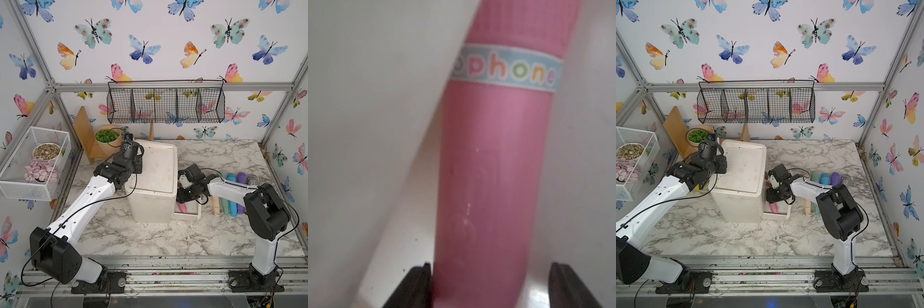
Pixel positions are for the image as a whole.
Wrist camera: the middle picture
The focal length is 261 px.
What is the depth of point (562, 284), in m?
0.088
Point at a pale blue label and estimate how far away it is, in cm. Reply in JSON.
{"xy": [504, 71], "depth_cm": 6.9}
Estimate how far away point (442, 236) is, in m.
0.081
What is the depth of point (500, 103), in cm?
7.0
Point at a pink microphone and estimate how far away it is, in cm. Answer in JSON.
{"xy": [495, 146], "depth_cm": 7.2}
